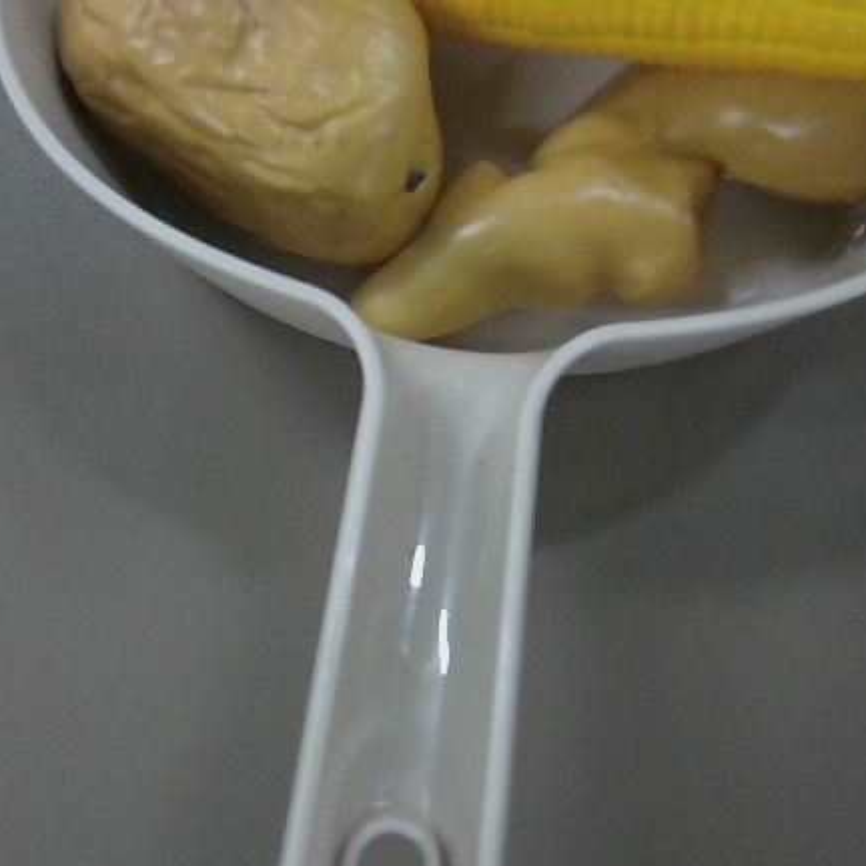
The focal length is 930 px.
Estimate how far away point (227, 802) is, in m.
0.214
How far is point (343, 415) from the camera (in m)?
0.223
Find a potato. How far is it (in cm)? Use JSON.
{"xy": [287, 111], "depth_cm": 17.7}
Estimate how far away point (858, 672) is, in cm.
21.2
